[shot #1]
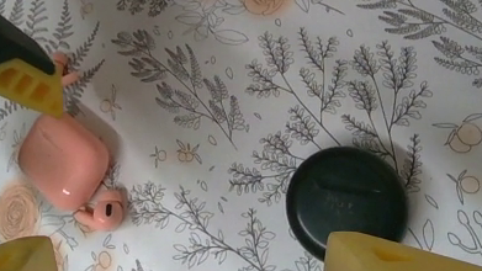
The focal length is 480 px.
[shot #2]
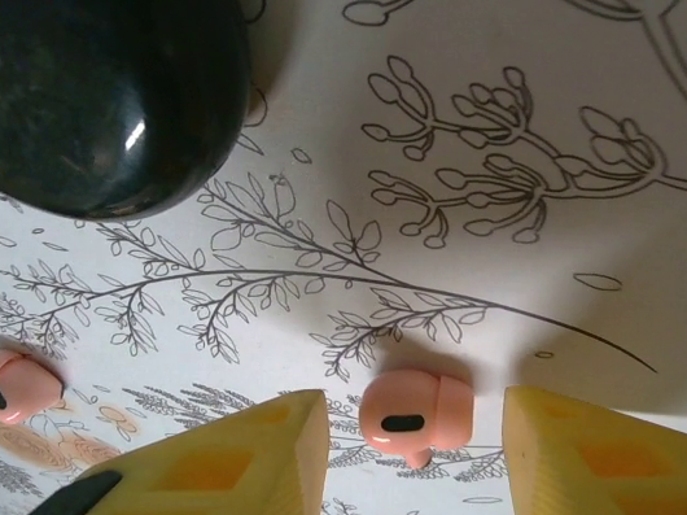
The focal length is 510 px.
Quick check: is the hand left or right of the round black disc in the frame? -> right
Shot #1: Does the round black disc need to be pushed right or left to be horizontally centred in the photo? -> left
